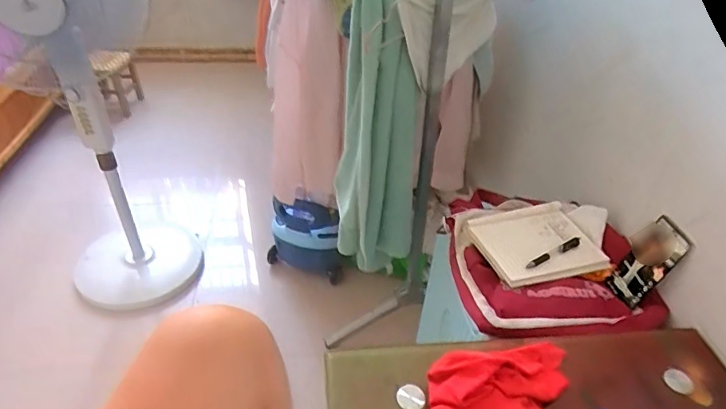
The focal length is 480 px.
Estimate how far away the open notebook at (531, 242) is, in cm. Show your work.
Opposite edges: (463, 230), (611, 265)
Real span: about 26.8 cm
Span in pixels = sqrt((611 - 463)^2 + (265 - 230)^2) = 152 px
Distance from the camera = focal length * real span / span in pixels = 480 * 26.8 / 152 = 84.6 cm
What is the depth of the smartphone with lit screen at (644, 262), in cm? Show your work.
Opposite edges: (677, 225), (613, 293)
Real span: about 15.0 cm
Span in pixels = sqrt((677 - 613)^2 + (293 - 225)^2) = 93 px
Distance from the camera = focal length * real span / span in pixels = 480 * 15.0 / 93 = 77.4 cm
